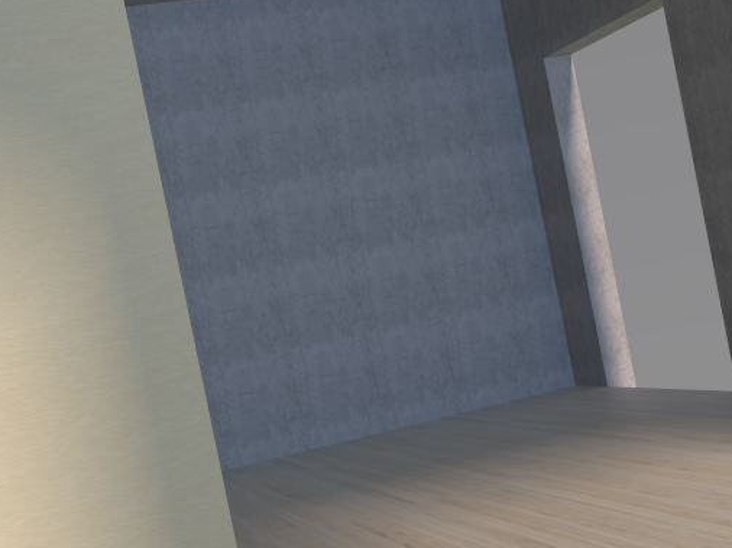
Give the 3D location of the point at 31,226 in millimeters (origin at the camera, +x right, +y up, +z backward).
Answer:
(-573, 81, -2243)

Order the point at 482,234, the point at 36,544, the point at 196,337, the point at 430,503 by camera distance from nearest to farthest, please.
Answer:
1. the point at 36,544
2. the point at 430,503
3. the point at 196,337
4. the point at 482,234

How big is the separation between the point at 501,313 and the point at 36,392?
20.0 feet

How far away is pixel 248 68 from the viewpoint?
25.5 ft

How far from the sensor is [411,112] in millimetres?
8065

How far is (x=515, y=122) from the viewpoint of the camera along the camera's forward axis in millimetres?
8269

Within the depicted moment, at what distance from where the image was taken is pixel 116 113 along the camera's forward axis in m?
2.30

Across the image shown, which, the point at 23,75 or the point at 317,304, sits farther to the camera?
the point at 317,304

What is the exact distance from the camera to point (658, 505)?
165 inches

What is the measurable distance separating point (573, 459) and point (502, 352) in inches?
107

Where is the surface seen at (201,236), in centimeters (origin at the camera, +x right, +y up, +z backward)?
(-96, 22, -764)

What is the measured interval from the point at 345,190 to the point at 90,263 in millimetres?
5673

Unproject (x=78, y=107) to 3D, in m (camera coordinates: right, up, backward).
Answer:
(-0.50, 0.29, -2.28)

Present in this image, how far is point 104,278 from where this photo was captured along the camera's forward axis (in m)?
2.27

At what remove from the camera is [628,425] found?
6063 mm

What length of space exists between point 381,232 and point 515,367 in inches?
48.6

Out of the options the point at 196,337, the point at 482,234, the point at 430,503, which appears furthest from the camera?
the point at 482,234

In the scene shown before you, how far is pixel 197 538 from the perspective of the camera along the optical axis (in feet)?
7.51

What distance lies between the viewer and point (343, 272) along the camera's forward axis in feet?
25.8

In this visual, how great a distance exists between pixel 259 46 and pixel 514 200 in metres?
1.87

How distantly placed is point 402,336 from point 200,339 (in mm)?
1253

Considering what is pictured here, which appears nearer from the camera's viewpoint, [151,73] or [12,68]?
[12,68]

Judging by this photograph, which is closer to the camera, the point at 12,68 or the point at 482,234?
the point at 12,68
